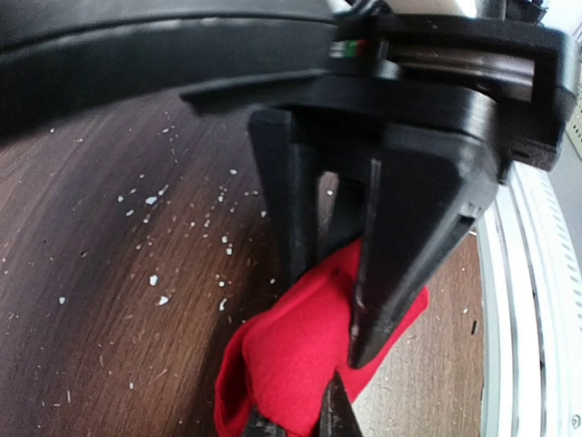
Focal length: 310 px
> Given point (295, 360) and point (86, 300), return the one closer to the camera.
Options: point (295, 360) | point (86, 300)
point (295, 360)
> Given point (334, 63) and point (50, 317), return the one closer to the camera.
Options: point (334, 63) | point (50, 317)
point (334, 63)
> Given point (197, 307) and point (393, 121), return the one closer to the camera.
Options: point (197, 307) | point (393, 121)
point (393, 121)
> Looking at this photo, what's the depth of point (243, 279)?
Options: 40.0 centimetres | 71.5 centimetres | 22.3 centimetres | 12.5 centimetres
12.5 centimetres
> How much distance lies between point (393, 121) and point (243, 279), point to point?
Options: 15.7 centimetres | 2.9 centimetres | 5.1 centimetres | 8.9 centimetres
8.9 centimetres
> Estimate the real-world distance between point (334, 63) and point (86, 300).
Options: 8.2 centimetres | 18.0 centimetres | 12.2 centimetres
12.2 centimetres
